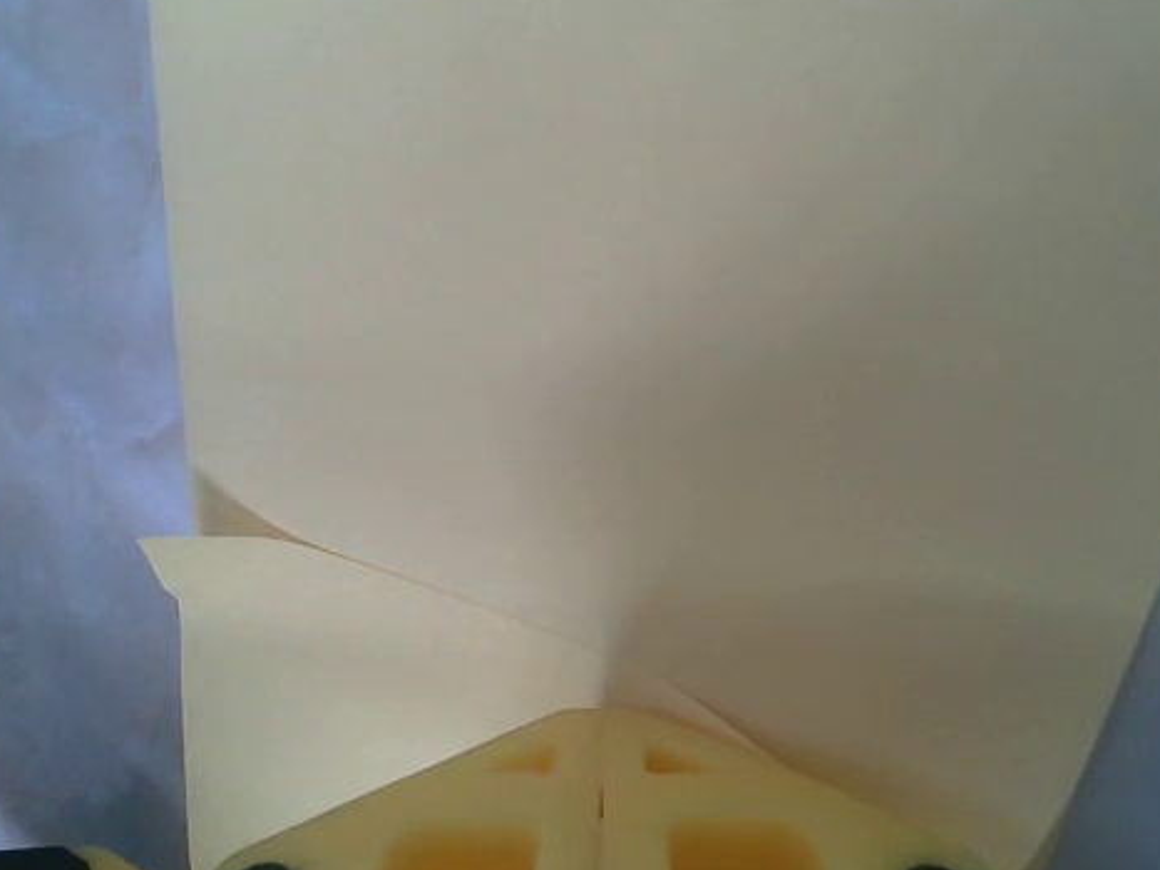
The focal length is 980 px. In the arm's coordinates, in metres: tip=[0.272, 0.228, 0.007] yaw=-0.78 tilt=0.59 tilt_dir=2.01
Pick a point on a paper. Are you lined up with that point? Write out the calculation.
Paper: at (736, 212)
Where the gripper would land: (615, 753)
Gap right in the image ≈ 0.012 m
Gap up in the image ≈ 0.052 m
Image right, in the arm's axes = (cos(yaw), sin(yaw)) = (cos(-0.78), sin(-0.78)) = (0.711, -0.703)
Image up, in the arm's axes = (-sin(yaw), cos(yaw)) = (0.703, 0.711)
Move = gap right · image right + gap up · image up = 0.012 · (0.711, -0.703) + 0.052 · (0.703, 0.711) = (0.045, 0.029) m
Goal = tip + move = (0.272, 0.228) + (0.045, 0.029) = (0.317, 0.257) m
Distance to move = √(0.045² + 0.029²) = 0.054 m
Lined up (within 0.02 m)? 0.054 ≥ 0.02, so no
